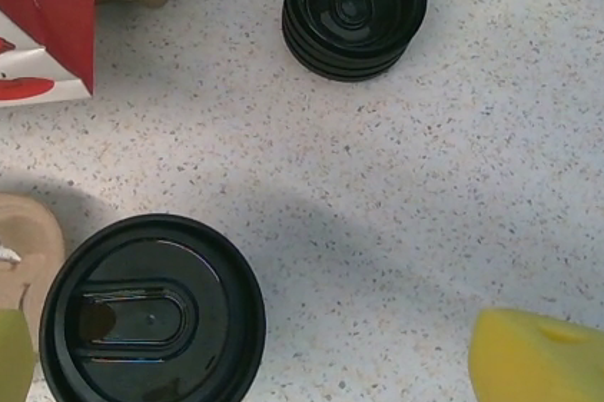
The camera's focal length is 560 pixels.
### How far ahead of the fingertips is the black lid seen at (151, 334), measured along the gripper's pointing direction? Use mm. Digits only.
88

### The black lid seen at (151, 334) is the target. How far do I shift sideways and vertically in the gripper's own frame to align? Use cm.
left 3.6, then down 9.2

